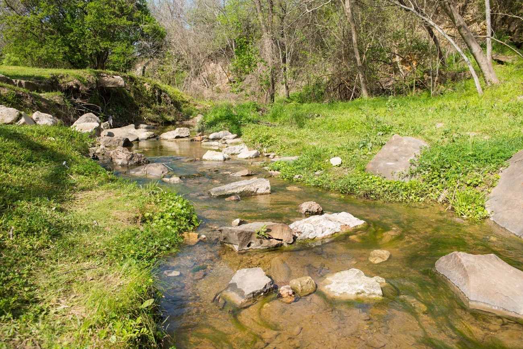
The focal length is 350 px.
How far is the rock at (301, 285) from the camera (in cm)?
375.0
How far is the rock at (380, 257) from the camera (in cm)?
450.0
